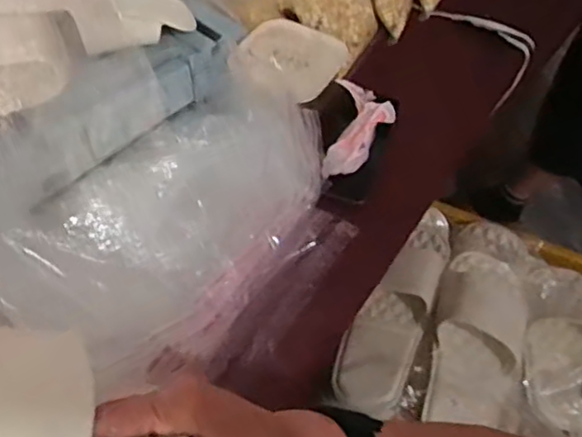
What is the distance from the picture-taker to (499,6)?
1.21 metres

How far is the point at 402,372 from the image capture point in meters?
0.75

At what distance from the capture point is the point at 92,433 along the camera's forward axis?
30.6cm

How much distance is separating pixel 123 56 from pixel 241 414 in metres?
0.36

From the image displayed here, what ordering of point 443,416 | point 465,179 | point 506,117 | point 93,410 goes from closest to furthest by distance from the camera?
point 93,410 < point 443,416 < point 506,117 < point 465,179

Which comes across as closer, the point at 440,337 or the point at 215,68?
the point at 215,68

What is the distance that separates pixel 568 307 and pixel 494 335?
142mm

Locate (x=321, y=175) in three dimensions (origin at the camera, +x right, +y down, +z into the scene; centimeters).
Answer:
(2.7, -3.9, 54.7)

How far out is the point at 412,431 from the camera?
15.48 inches

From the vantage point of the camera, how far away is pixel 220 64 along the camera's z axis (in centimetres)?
63.6

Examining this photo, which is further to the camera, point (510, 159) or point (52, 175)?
point (510, 159)

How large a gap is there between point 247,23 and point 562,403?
60.8 cm

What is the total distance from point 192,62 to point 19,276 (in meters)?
0.28

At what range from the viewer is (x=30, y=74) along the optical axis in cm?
56.2

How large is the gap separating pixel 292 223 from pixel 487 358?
1.267 feet

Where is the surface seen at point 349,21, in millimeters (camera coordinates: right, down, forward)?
(68, -233, 707)

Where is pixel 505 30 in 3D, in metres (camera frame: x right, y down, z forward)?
(0.272, -0.239, 0.774)

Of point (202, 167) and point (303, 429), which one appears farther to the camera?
point (202, 167)

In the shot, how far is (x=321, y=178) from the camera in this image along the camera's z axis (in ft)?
1.79

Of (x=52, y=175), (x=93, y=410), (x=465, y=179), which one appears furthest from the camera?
(x=465, y=179)

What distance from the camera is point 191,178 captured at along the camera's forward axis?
0.57 metres

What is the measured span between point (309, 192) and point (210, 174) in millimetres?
97

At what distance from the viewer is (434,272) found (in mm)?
817
